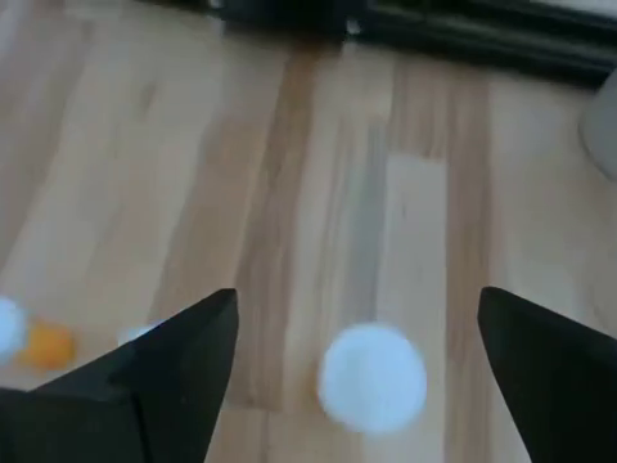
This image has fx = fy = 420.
Of the bottle at column 370, row 374 and point column 562, row 75, the more remote from the camera is point column 562, row 75.
Point column 599, row 113 is at a depth of 314 millimeters.
As the crow flies, the bottle at column 370, row 374 to point column 581, row 329 is 107 millimeters.
The distance between the lens and point column 175, row 260 is 251 millimeters.
Between point column 581, row 329 and point column 287, row 234, the more distant from the lens is point column 287, row 234.
In camera coordinates, point column 127, row 382 has a depth of 63 millimeters.
